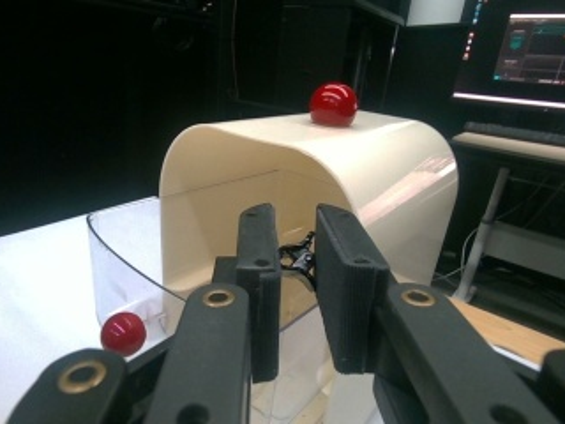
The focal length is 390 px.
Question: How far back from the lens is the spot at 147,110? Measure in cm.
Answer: 121.0

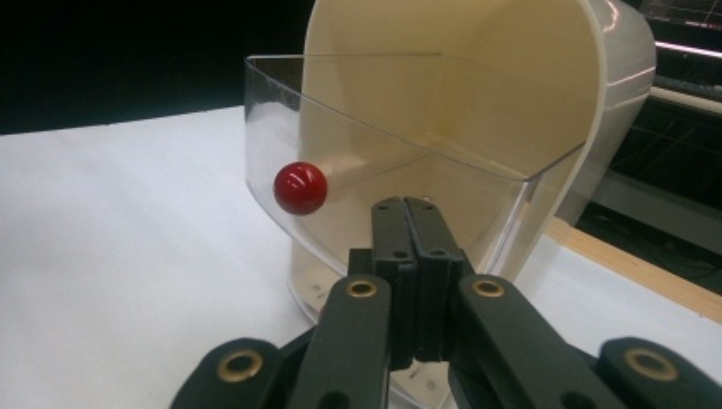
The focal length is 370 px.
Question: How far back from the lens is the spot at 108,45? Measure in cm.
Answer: 84.7

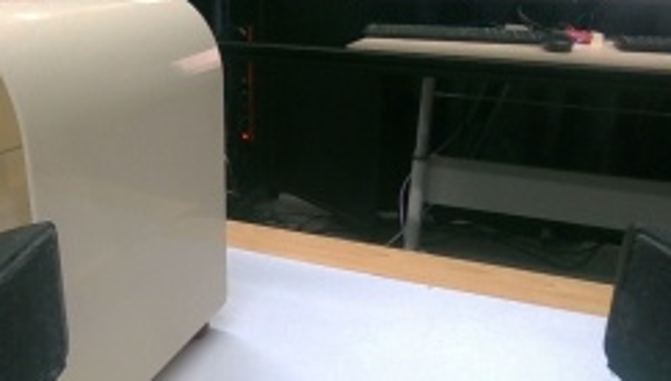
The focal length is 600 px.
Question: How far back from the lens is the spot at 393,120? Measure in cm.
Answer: 203.6

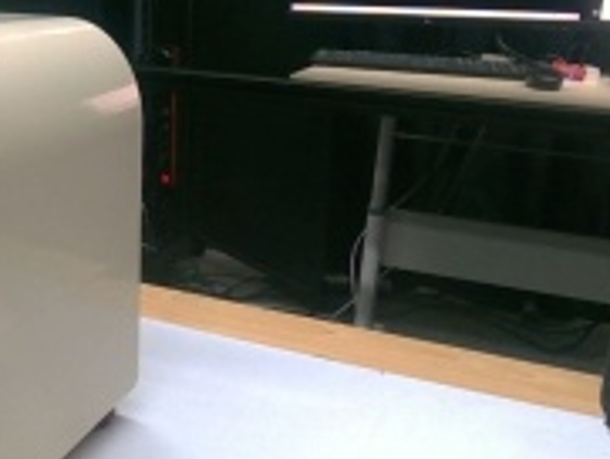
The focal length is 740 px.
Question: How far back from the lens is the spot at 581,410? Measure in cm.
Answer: 49.6

